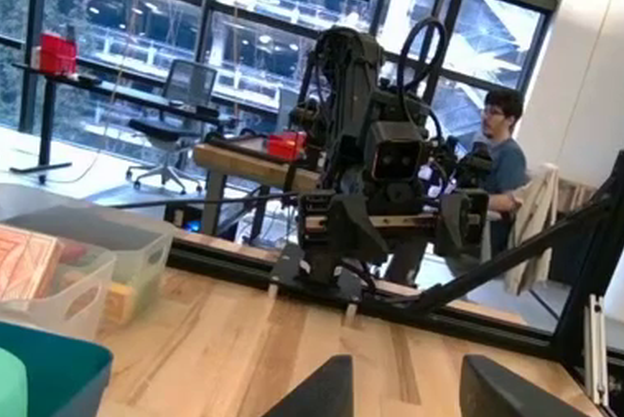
| the blue tray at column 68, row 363 left-right relation to gripper | Left |
